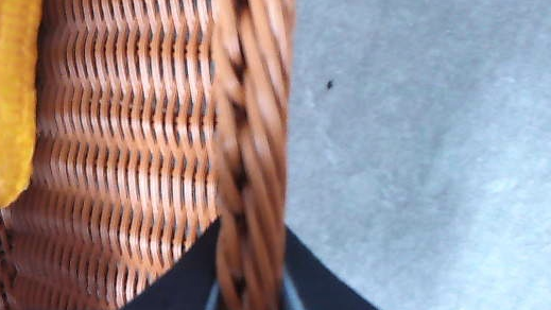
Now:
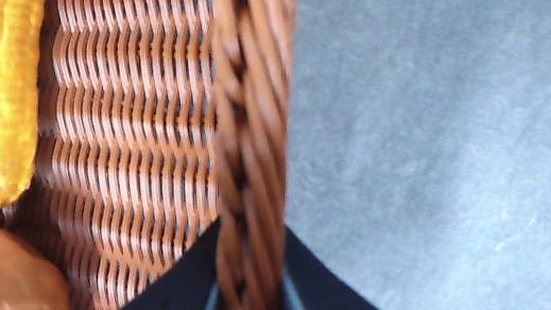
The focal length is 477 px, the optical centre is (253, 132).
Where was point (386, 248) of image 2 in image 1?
[464, 266]
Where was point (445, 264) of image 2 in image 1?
[523, 287]
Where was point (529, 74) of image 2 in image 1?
out of view
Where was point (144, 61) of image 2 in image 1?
moved
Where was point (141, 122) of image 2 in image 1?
moved
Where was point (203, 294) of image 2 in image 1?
on the gripper
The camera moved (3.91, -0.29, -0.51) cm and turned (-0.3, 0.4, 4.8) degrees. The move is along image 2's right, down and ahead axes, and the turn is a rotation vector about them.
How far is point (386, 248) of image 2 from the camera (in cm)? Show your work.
Same point in image 1: (464, 266)
Lens distortion: small
Corrected for the turn = (464, 266) rotated by (0.3, -0.4, -4.8) degrees = (470, 245)
Disparity in x = 470 − 386 = 84 px
Pixels from centre = 470 − 253 = 217 px
Depth = (focal length × move right − pixels from centre × move ahead) / disparity = (477 × 3.91 − 217 × (-0.51)) / 84 = (1865.07 − (-110.67)) / 84 = 1975.74 / 84 = 23.5 cm
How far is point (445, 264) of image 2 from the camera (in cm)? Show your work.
Same point in image 1: (523, 287)
Lens distortion: small
Corrected for the turn = (523, 287) rotated by (0.3, -0.4, -4.8) degrees = (530, 261)
Disparity in x = 530 − 445 = 85 px
Pixels from centre = 530 − 253 = 277 px
Depth = (focal length × move right − pixels from centre × move ahead) / disparity = (477 × 3.91 − 277 × (-0.51)) / 85 = (1865.07 − (-141.27)) / 85 = 2006.34 / 85 = 23.6 cm
